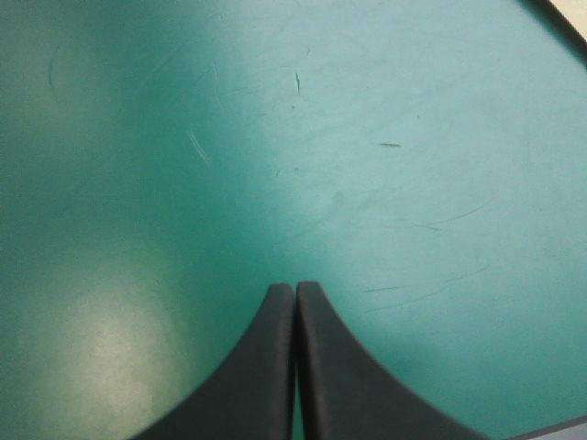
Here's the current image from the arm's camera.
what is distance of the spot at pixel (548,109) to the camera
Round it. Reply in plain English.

20 cm from the camera.

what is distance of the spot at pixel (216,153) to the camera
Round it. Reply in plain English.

21 cm from the camera.

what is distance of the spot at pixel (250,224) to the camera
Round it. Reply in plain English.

20 cm from the camera.

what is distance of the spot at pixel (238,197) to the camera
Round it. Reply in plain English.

20 cm from the camera.

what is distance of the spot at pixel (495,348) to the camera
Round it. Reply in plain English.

19 cm from the camera.

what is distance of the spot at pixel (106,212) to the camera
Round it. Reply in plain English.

20 cm from the camera.

